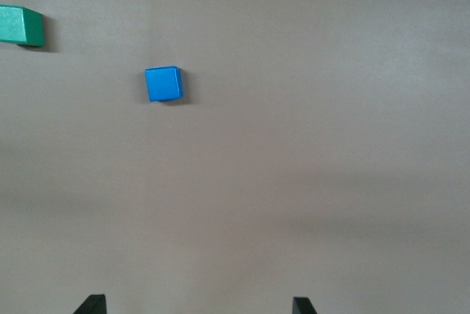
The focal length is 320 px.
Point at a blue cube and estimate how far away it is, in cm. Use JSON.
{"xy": [164, 80], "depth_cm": 49.6}
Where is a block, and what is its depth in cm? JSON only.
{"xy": [17, 25], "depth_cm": 47.2}
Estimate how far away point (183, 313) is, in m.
0.692
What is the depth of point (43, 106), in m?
0.555
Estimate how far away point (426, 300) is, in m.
0.682
